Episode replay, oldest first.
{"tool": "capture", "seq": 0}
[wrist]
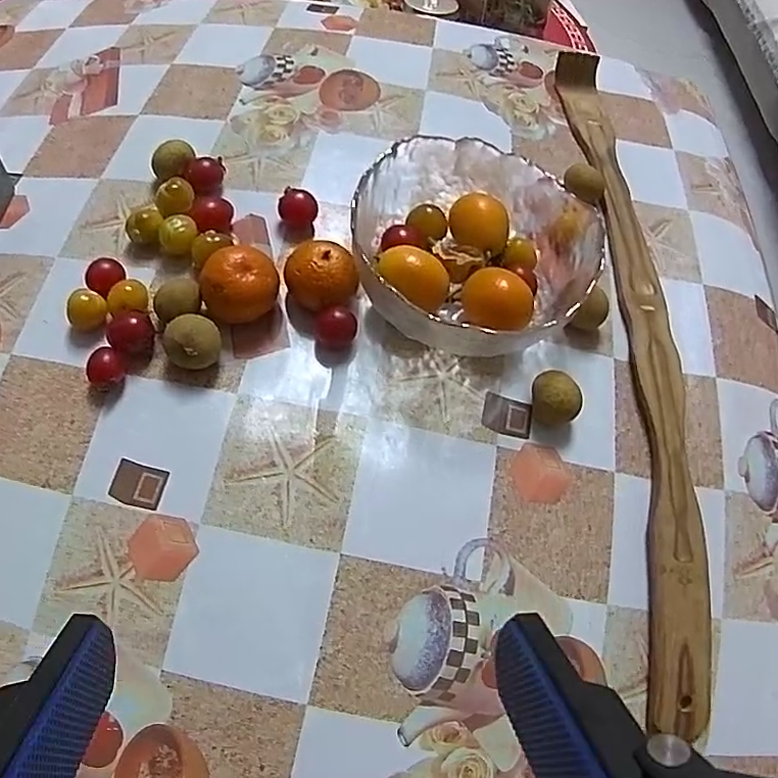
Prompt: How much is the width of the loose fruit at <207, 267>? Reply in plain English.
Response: Probably around 39 millimeters.

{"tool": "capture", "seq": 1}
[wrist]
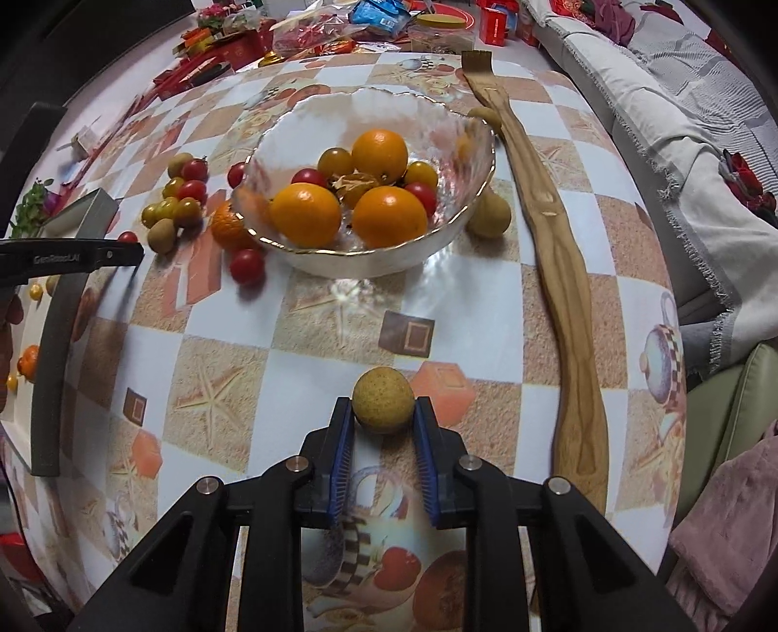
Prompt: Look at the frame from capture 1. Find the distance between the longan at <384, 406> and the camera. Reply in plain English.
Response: Around 110 millimeters.

